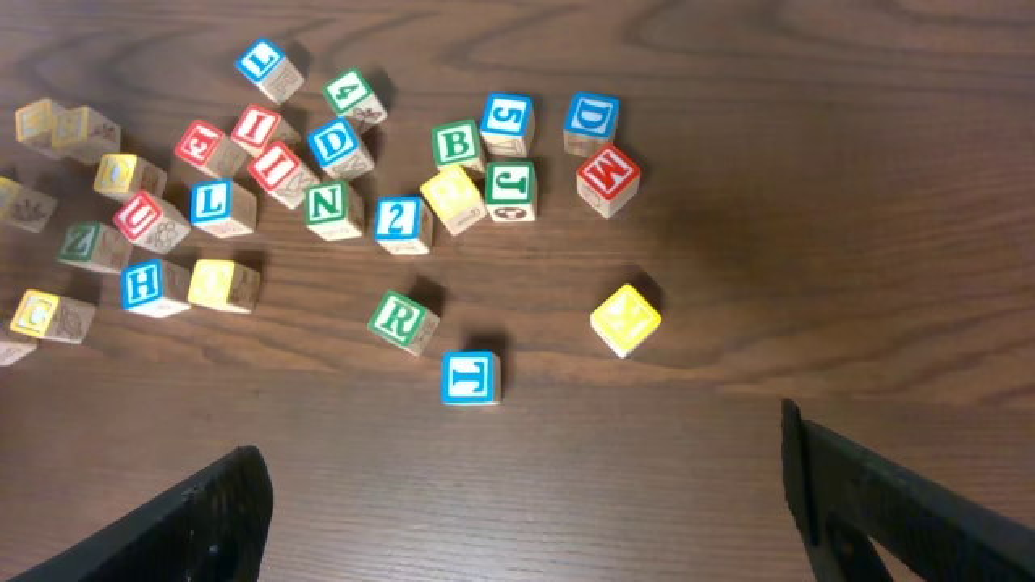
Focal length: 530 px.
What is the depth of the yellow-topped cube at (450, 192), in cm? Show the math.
Physical size ≈ 3.9 cm
Opposite edges: (438, 174), (471, 224)
Size in pixels = √((471 − 438)² + (224 − 174)²) = 60 px
Depth = focal length × physical size / size in pixels = 530 × 3.9 / 60 = 34.5 cm
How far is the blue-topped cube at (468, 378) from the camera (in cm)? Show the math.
Physical size ≈ 3.5 cm
Opposite edges: (442, 378), (500, 378)
Size in pixels = 500 − 442 = 58 px
Depth = focal length × physical size / size in pixels = 530 × 3.5 / 58 = 32.0 cm
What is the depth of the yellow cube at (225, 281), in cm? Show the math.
Physical size ≈ 3.2 cm
Opposite edges: (219, 308), (230, 261)
Size in pixels = √((230 − 219)² + (308 − 261)²) = 48 px
Depth = focal length × physical size / size in pixels = 530 × 3.2 / 48 = 35.3 cm
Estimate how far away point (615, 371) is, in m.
0.329
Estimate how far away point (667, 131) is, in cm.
36.5
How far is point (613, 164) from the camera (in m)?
0.331
